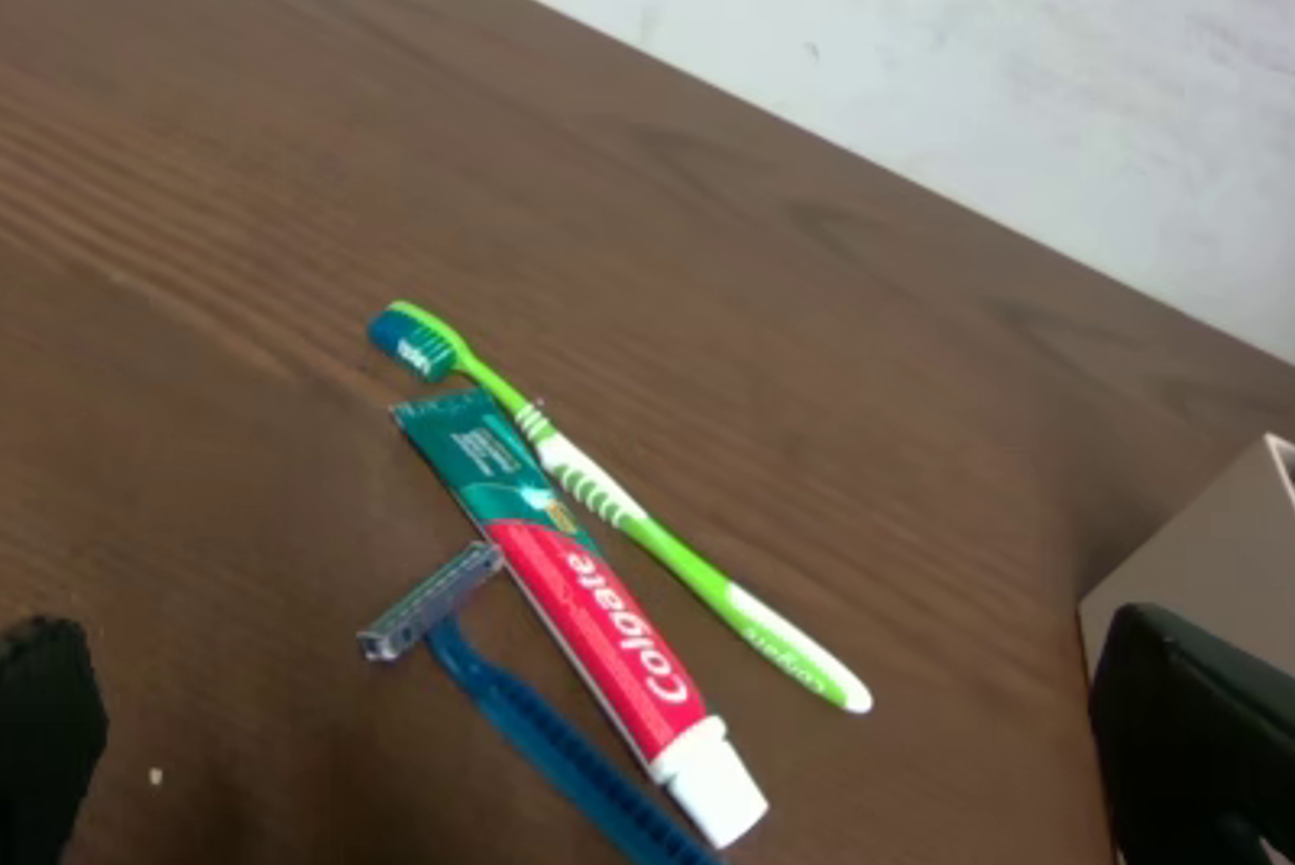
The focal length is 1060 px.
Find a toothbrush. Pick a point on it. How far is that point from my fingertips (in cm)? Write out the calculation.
Where the fingertips would meet: pixel (561, 667), depth ~ 9.5 cm
Toothbrush: pixel (409, 328), depth ~ 33.3 cm
Forward = object depth - fingertip depth = 33.3 - 9.5 = 23.8 cm
Right of the fingertips ~ -5.1 cm
Down from the fingertips ~ -2.3 cm
Total distance = sqrt(forward**2 + right**2 + down**2) = sqrt(23.8**2 + (-5.1)**2 + (-2.3)**2) = 24.4 cm
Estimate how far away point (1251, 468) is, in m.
0.31
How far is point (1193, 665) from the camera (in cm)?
7.8
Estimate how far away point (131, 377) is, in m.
0.29
